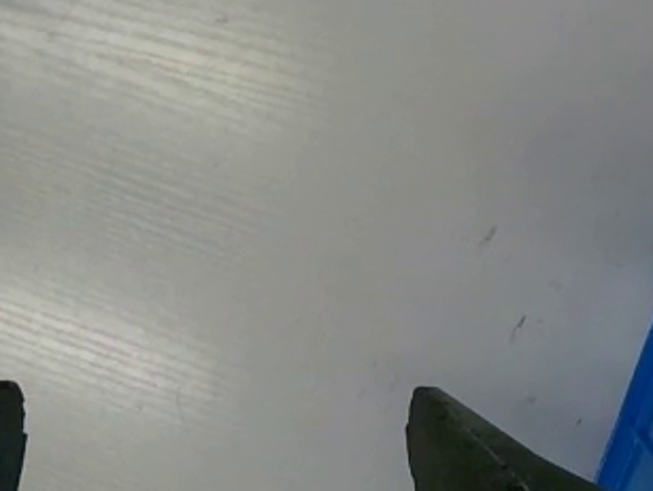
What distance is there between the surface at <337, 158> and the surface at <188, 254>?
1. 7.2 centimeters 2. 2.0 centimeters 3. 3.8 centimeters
1. 7.2 centimeters
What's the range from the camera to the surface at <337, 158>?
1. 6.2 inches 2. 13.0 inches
2. 13.0 inches
